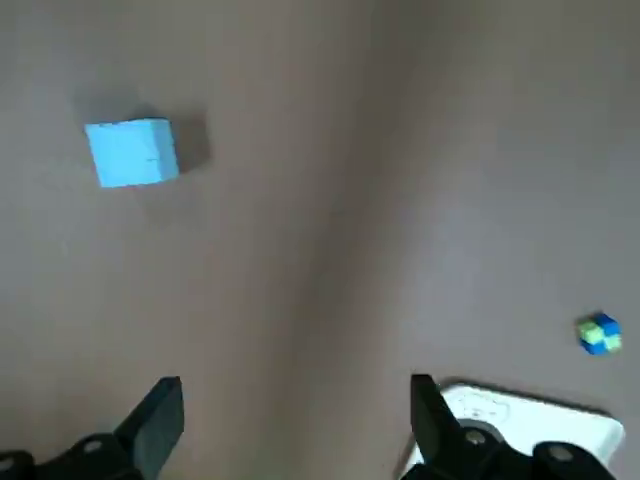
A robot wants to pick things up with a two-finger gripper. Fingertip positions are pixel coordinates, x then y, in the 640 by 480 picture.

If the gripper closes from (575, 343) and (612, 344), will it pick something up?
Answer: Yes

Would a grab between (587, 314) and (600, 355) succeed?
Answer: Yes

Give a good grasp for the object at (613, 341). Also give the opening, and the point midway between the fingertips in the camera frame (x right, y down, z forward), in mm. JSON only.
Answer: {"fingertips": [[591, 309], [603, 357]], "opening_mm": 85, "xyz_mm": [384, 128, 533]}

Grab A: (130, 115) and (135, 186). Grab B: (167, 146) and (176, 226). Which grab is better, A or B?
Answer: A

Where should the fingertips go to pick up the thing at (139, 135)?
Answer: [[123, 114], [154, 185]]

